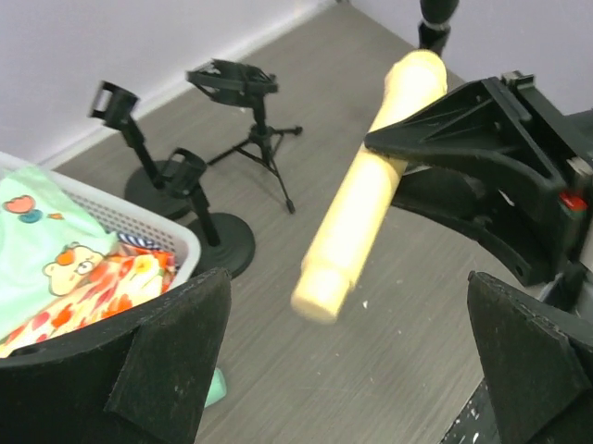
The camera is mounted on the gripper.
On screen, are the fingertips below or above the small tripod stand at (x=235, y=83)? below
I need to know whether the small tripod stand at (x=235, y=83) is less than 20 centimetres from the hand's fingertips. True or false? false
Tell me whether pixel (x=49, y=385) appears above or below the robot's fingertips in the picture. below
